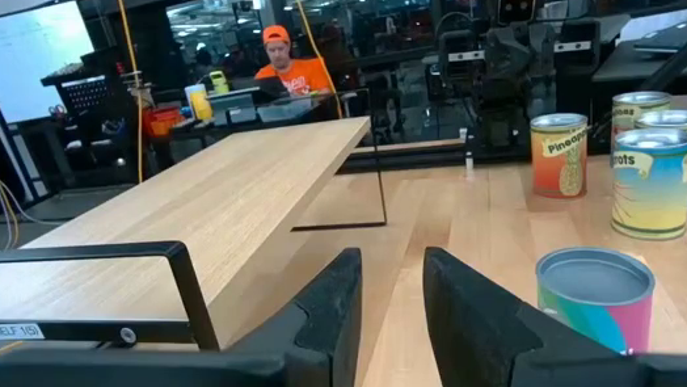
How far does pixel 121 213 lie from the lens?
34.1 centimetres

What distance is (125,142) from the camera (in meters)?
2.376

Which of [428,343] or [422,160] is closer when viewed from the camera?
[428,343]

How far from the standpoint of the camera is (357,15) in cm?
337.8

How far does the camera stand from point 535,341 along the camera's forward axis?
6.0 centimetres

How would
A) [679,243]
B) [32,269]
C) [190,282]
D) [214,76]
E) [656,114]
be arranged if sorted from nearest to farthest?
[190,282]
[32,269]
[679,243]
[656,114]
[214,76]

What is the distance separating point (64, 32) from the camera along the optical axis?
3.377 metres

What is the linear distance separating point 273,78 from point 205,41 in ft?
4.197

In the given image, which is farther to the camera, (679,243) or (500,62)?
(500,62)

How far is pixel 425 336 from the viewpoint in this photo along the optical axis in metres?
0.357

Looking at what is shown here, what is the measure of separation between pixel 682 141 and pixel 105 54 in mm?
2491

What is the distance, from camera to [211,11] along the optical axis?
10.851ft

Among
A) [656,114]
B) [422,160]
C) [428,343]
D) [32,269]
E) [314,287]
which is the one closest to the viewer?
[314,287]

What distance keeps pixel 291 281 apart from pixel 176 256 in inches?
12.67

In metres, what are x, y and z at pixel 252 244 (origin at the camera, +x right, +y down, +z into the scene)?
(-0.051, 0.028, 0.238)

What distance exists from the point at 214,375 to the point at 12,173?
200.49 inches

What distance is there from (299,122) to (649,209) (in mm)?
1856

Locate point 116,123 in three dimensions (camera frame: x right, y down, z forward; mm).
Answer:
(-1253, -383, 2342)

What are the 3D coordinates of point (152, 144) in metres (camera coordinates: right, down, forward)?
(-1.083, -0.275, 2.417)

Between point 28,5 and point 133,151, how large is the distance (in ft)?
7.496

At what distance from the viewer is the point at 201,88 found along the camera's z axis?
245.8 centimetres

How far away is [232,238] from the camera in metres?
0.253

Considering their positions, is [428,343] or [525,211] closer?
[428,343]
